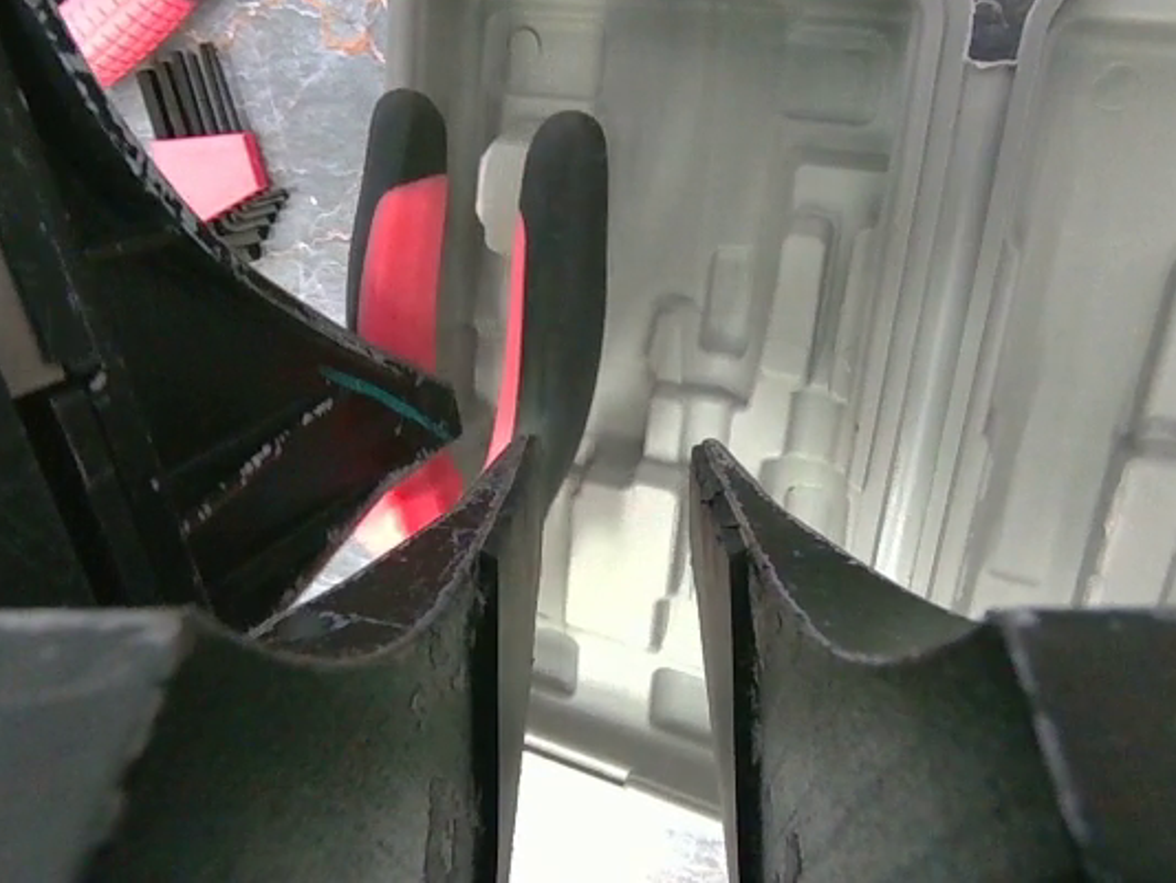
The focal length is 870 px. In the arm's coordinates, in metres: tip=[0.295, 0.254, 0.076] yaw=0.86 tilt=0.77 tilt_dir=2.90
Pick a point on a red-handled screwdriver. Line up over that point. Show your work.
Red-handled screwdriver: at (139, 3)
Where the gripper would land: (703, 392)
Offset right in the image ~ -0.155 m
Offset up in the image ~ 0.094 m
Image right, in the arm's axes = (cos(yaw), sin(yaw)) = (cos(0.86), sin(0.86)) = (0.652, 0.758)
Image up, in the arm's axes = (-sin(yaw), cos(yaw)) = (-0.758, 0.652)
Move = offset right * image right + offset up * image up = -0.155 * (0.652, 0.758) + 0.094 * (-0.758, 0.652) = (-0.172, -0.056) m
Goal = tip + move = (0.295, 0.254) + (-0.172, -0.056) = (0.123, 0.198) m
Length of the move = sqrt((-0.172)**2 + (-0.056)**2) = 0.181 m
Lined up already (within 0.02 m)? 0.181 >= 0.02, so no
